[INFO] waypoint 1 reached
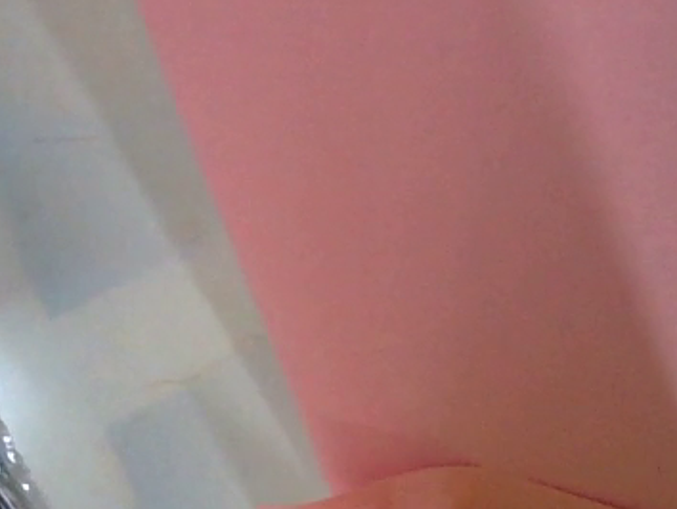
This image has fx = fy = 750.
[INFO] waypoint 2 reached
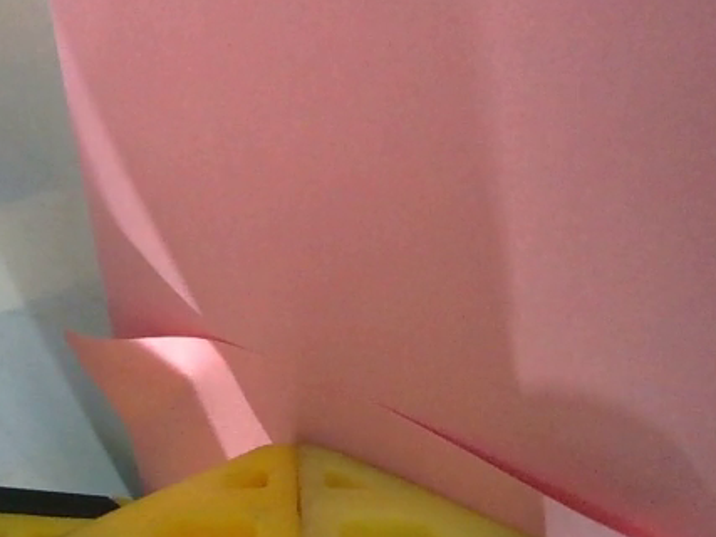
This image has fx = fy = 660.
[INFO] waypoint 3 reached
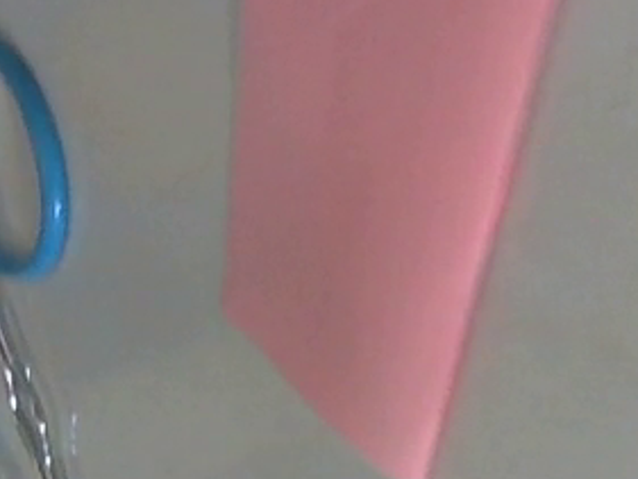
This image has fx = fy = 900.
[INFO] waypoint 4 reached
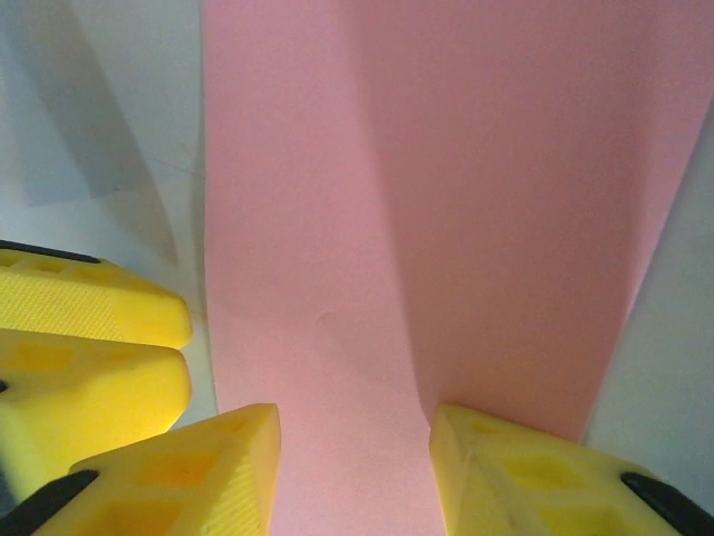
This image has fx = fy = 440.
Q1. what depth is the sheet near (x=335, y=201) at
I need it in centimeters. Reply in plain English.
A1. The camera sees the sheet near (x=335, y=201) at a depth of 9cm.

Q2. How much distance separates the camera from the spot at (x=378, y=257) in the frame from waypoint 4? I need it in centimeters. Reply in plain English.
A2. The distance from the camera to the spot at (x=378, y=257) in the frame from waypoint 4 is 9cm.

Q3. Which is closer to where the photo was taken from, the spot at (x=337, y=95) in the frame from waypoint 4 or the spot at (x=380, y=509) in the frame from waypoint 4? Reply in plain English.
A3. Of the two, the spot at (x=337, y=95) in the frame from waypoint 4 and the spot at (x=380, y=509) in the frame from waypoint 4, the one nearest the camera is the spot at (x=337, y=95) in the frame from waypoint 4.

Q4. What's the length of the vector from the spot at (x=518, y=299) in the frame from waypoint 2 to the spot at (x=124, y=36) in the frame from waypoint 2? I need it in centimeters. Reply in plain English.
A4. In the real scene, the spot at (x=518, y=299) in the frame from waypoint 2 and the spot at (x=124, y=36) in the frame from waypoint 2 are separated by 6cm, point to point.

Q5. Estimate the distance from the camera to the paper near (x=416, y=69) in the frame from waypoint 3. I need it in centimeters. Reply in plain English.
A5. The distance between the camera and the paper near (x=416, y=69) in the frame from waypoint 3 comes out to 21cm.

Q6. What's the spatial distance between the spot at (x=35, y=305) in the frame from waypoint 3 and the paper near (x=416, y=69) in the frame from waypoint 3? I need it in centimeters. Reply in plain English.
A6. The 3D distance between the spot at (x=35, y=305) in the frame from waypoint 3 and the paper near (x=416, y=69) in the frame from waypoint 3 comes to 26cm.

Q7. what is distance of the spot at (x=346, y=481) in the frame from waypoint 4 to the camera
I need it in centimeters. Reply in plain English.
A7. The depth of the spot at (x=346, y=481) in the frame from waypoint 4 is 12cm.

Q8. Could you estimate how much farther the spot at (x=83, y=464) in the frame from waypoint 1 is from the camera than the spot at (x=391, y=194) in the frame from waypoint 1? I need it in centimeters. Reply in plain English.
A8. Relative to the spot at (x=391, y=194) in the frame from waypoint 1, the spot at (x=83, y=464) in the frame from waypoint 1 is further back by 16cm.

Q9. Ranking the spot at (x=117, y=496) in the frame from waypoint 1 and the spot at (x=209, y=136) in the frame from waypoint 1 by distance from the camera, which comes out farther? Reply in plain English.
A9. Between the spot at (x=209, y=136) in the frame from waypoint 1 and the spot at (x=117, y=496) in the frame from waypoint 1, the one that lies farther from the camera is the spot at (x=117, y=496) in the frame from waypoint 1.

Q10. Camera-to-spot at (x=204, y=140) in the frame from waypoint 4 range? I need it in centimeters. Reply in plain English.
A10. Seen from the camera, the spot at (x=204, y=140) in the frame from waypoint 4 lies at a depth of 11cm.

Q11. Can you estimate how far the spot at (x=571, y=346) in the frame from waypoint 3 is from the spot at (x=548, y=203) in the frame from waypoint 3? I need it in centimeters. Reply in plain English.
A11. The distance of the spot at (x=548, y=203) in the frame from waypoint 3 from the spot at (x=571, y=346) in the frame from waypoint 3 is about 3cm.

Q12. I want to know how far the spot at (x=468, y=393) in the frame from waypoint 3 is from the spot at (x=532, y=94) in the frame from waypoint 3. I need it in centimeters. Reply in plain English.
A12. The distance from the spot at (x=468, y=393) in the frame from waypoint 3 to the spot at (x=532, y=94) in the frame from waypoint 3 is 8cm.

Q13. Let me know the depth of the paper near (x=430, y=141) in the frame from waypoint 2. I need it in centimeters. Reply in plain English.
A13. Judging by eye, the paper near (x=430, y=141) in the frame from waypoint 2 is 6cm from the camera.

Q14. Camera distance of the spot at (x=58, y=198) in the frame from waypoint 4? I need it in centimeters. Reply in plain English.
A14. The distance from the camera to the spot at (x=58, y=198) in the frame from waypoint 4 is 18cm.

